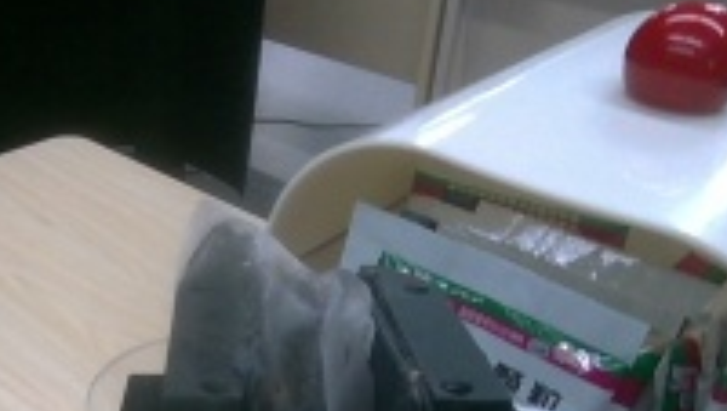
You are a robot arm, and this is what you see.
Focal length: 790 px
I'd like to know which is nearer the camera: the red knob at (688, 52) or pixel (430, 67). The red knob at (688, 52).
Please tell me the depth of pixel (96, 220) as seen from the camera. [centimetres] 53.7 centimetres.
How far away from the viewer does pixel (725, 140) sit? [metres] 0.185 metres.
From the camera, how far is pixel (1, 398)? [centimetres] 37.1 centimetres.
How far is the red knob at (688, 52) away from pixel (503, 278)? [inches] 2.5 inches.
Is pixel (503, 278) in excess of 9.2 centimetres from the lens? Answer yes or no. Yes.
